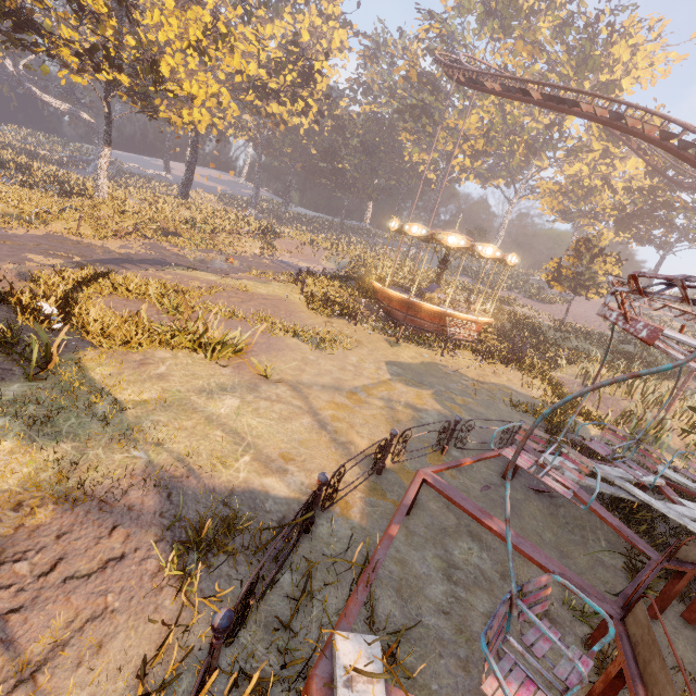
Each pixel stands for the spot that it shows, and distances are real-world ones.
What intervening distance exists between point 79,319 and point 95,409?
3.99 metres

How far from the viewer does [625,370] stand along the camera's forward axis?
2041cm

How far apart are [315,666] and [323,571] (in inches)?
68.2

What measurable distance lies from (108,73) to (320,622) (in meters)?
25.9

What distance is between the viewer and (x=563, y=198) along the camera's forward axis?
165 ft

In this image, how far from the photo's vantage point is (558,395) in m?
14.2

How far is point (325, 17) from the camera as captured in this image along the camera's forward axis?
5500cm

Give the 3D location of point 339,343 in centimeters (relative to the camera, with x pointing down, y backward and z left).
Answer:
(-17, -1215, 28)

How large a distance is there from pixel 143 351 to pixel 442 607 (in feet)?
24.8

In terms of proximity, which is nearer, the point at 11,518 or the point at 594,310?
the point at 11,518

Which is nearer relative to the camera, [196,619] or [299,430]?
[196,619]

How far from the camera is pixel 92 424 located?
533 cm

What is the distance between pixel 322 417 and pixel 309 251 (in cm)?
3178

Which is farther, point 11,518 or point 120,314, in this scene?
point 120,314

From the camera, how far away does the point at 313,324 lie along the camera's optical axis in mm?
14094

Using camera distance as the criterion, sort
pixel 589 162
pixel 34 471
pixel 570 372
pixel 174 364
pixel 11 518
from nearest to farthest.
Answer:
1. pixel 11 518
2. pixel 34 471
3. pixel 174 364
4. pixel 570 372
5. pixel 589 162

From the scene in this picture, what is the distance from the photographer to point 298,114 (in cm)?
3884

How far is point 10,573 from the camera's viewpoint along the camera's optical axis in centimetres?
326

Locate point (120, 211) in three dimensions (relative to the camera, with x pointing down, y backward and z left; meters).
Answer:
(-8.60, -21.92, 14.35)

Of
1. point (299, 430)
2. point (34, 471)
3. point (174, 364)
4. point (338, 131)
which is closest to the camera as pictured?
point (34, 471)

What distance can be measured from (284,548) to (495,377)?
12.2 m

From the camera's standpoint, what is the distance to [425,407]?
9766 mm

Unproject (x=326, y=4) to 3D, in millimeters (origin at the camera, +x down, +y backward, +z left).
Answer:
(-47294, -47969, 2923)
